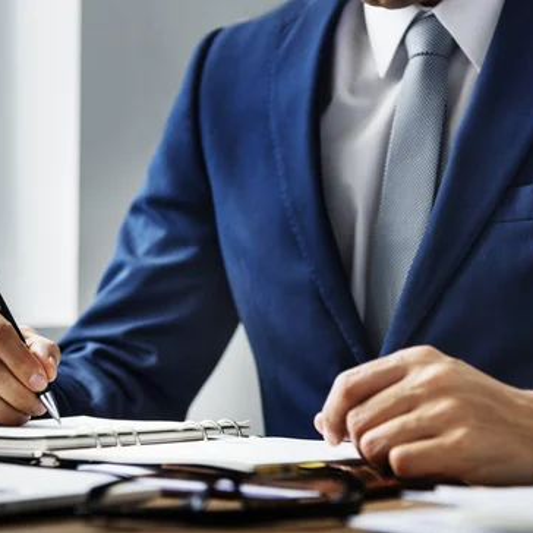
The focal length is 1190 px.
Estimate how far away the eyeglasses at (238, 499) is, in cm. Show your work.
Edge pixels: (86, 497), (364, 494)
Physical size ≈ 17.3 cm
Size in the image = √((364 − 86)² + (497 − 494)²) = 278 px
Depth = focal length × physical size / size in the image = 1190 × 17.3 / 278 = 74.1 cm
